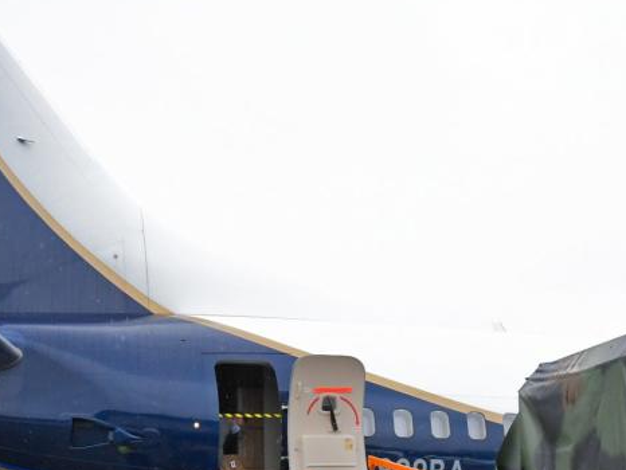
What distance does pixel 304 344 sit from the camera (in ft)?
61.0

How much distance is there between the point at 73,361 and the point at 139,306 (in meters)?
1.59

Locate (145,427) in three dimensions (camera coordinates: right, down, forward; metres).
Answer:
(-1.90, 2.19, 16.95)

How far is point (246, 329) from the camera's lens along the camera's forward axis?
1851cm

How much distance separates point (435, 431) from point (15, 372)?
212 inches

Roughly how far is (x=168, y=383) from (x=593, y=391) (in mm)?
6802

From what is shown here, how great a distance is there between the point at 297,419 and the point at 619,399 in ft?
23.2

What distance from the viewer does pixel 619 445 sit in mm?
11335

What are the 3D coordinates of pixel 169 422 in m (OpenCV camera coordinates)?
(-1.64, 2.15, 17.11)

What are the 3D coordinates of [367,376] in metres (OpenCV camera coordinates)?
(0.68, 1.77, 18.67)

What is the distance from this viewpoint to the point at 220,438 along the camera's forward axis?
1739 centimetres

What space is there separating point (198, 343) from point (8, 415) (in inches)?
106

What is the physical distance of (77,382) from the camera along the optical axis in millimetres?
16835

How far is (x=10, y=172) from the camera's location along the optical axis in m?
17.9

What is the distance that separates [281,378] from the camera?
59.4ft

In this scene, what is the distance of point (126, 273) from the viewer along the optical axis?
729 inches

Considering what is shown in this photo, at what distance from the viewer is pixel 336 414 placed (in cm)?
1816

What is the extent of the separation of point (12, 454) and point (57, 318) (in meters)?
2.17
